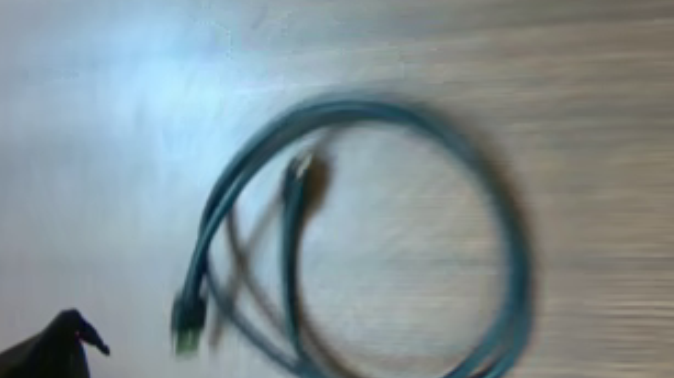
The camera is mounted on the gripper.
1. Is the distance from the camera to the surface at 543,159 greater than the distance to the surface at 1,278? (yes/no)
no
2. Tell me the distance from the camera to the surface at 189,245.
Seen from the camera, the surface at 189,245 lies at a depth of 36 cm.
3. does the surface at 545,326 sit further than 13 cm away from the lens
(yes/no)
yes
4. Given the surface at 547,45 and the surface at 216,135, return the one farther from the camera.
Checking the surface at 547,45 against the surface at 216,135, the farther from the camera turns out to be the surface at 216,135.
